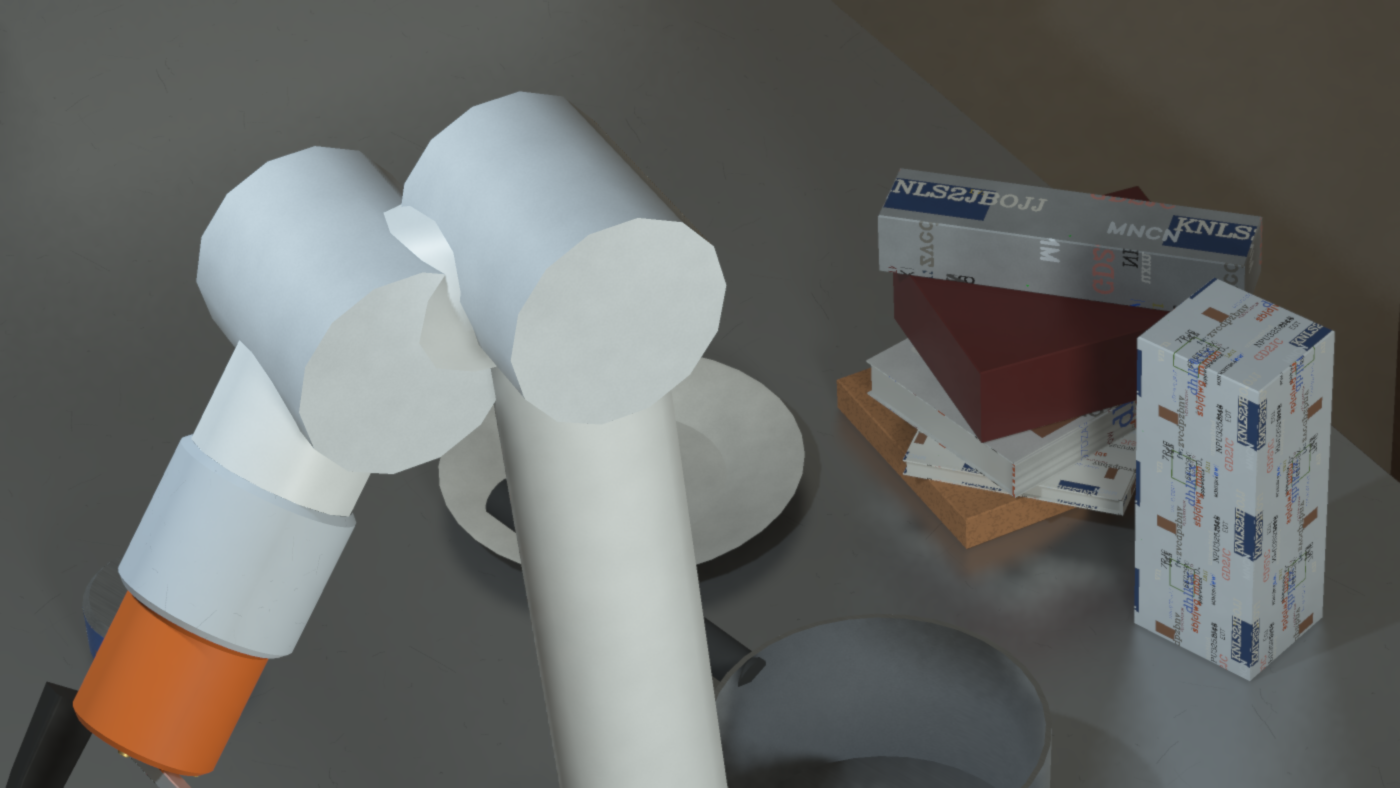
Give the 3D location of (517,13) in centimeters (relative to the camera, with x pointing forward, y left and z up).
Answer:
(295.6, 11.6, 24.1)

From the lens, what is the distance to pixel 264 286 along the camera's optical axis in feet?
5.624

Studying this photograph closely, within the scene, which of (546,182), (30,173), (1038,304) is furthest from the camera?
(30,173)

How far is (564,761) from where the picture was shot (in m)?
1.850

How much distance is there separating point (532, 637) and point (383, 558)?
0.109 metres

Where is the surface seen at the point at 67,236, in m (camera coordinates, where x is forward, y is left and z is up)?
(2.788, 0.378, 0.094)

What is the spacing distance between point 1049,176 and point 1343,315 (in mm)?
344

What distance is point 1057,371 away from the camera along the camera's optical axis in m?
2.490

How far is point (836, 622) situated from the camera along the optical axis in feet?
7.645

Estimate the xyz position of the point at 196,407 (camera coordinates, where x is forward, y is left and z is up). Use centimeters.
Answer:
(265.0, 28.6, -0.8)

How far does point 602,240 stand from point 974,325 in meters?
0.870

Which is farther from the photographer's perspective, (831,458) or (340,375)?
(831,458)

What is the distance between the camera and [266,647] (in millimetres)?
1737

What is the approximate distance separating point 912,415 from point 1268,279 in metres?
1.754

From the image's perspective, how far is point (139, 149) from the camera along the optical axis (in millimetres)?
2857

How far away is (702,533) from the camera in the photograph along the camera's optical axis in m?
2.523

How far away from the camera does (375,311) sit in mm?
1686

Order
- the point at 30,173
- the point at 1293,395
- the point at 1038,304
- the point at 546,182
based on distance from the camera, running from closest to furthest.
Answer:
1. the point at 546,182
2. the point at 1293,395
3. the point at 1038,304
4. the point at 30,173

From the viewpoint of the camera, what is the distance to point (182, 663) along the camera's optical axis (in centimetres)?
173.3

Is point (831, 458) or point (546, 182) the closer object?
point (546, 182)

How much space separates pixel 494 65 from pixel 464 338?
122.5 cm

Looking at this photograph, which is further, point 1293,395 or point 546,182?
point 1293,395

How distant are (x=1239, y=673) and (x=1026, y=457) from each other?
16.8cm
